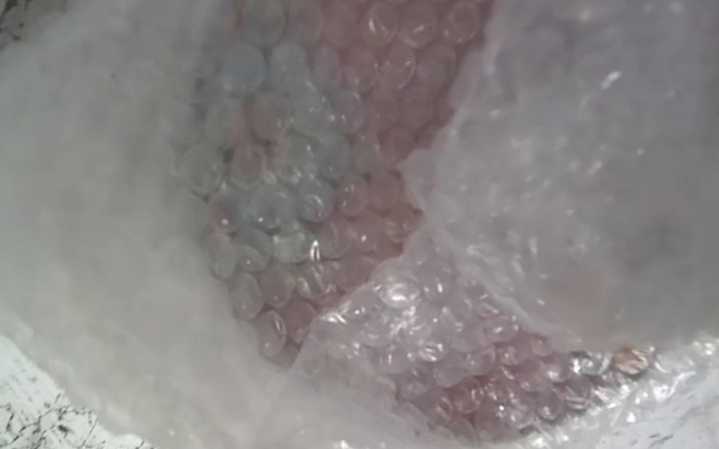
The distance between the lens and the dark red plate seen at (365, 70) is 141 mm.
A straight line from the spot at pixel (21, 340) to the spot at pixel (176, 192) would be 68 mm long.
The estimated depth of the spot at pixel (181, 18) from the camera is 136 mm.
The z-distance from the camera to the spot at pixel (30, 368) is 149 mm.
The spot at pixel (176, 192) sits 144 mm from the camera.
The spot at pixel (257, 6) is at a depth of 137 mm.
